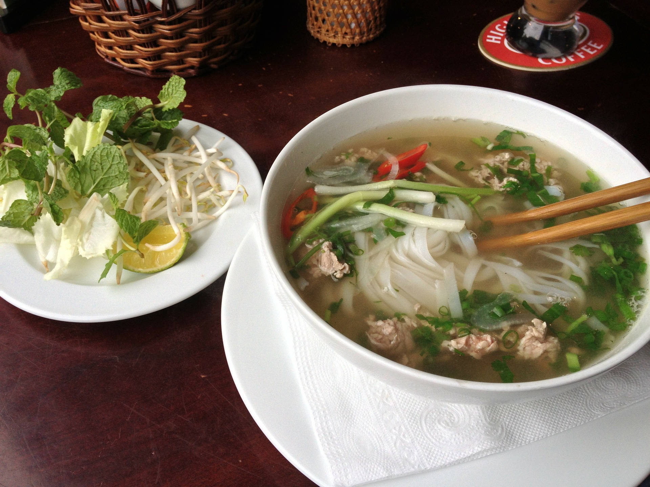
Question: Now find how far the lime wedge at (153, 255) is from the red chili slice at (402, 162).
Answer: about 0.144 metres

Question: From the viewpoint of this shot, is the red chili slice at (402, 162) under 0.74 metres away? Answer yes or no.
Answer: yes

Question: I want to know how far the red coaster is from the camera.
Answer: about 0.489 metres

